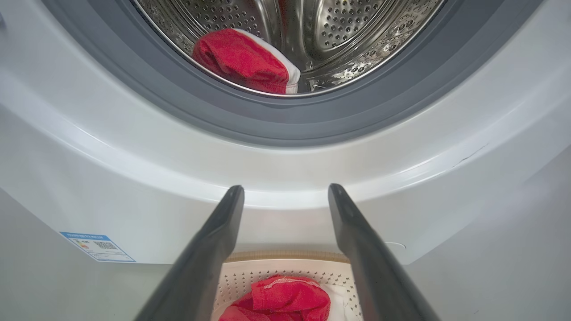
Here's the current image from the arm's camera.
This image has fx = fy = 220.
Operator: When you look at this picture and think about how far things are from the camera, which would you say is nearer, point (x=183, y=208) or point (x=192, y=124)?
Robot: point (x=192, y=124)
Operator: When you look at this photo, can you tell me which of the two, the grey rubber seal seen at (x=286, y=125) or point (x=258, y=286), is positioned farther away from the camera that took it?
Robot: point (x=258, y=286)
Operator: Calculate the distance from point (x=237, y=53) to the grey rubber seal seen at (x=286, y=125). Report lengths in millimetres. Leave out the unit.
Robot: 106
Operator: Which is nearest the camera out of point (x=132, y=213) and point (x=188, y=148)?
Robot: point (x=188, y=148)
Operator: how far away is point (x=488, y=182) from the camera in this shot
Report lengths in millimetres. Leave out the unit.
Robot: 233
